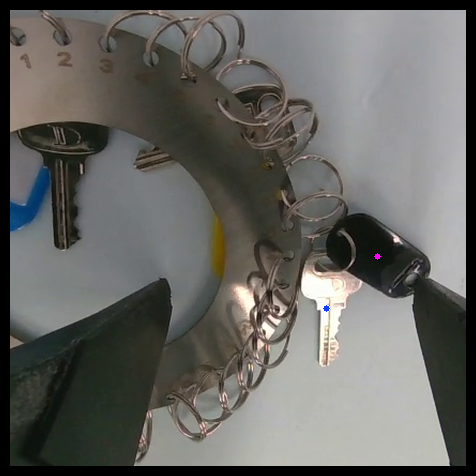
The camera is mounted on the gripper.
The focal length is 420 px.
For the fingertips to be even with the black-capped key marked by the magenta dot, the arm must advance 11 mm.
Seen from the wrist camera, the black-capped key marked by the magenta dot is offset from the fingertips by 32 mm to the right.
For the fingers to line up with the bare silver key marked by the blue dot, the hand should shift 14 mm to the right.
